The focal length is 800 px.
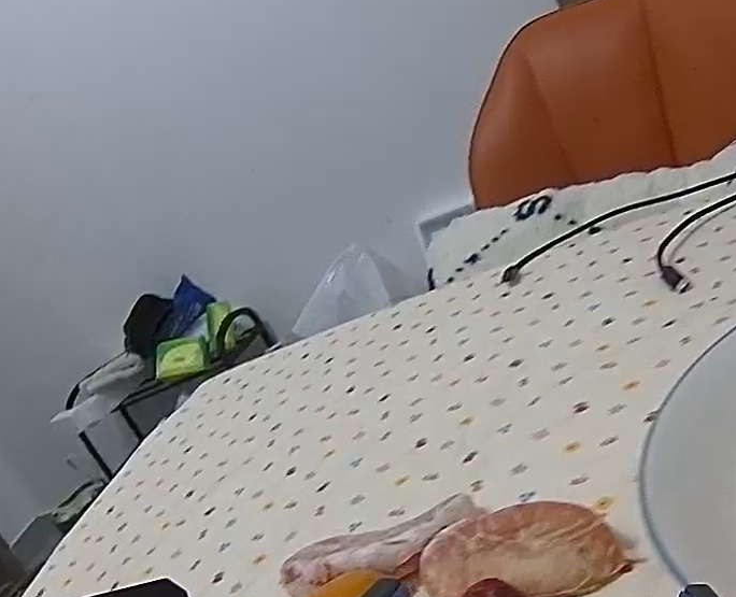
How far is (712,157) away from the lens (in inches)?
33.38

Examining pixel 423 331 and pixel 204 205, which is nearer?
pixel 423 331

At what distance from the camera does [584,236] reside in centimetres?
58.7

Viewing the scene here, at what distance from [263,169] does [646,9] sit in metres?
1.228

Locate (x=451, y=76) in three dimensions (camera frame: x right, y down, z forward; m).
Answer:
(0.171, -0.498, 1.754)

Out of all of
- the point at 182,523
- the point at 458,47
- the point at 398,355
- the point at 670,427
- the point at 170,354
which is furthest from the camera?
the point at 170,354

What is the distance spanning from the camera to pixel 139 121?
2011 mm

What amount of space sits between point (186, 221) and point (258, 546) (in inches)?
70.00

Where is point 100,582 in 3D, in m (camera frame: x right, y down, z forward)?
(-0.167, 0.162, 0.445)

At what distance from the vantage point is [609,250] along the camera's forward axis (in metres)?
0.535

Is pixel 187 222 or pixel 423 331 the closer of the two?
pixel 423 331

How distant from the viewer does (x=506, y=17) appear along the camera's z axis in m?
1.668

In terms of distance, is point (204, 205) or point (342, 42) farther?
point (204, 205)

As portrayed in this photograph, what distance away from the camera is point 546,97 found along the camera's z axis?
957 millimetres

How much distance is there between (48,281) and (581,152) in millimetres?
1820

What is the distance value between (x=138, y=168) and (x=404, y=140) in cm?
72.7

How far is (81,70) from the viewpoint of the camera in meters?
1.998

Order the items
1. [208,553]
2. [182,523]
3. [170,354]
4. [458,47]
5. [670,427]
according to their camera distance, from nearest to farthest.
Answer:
[670,427] → [208,553] → [182,523] → [458,47] → [170,354]

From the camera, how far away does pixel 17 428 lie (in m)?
2.591

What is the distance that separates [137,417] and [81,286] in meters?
0.415

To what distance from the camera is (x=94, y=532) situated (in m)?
0.519

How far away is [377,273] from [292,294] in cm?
38.8

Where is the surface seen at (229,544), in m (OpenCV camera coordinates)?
(-0.076, 0.126, 0.405)
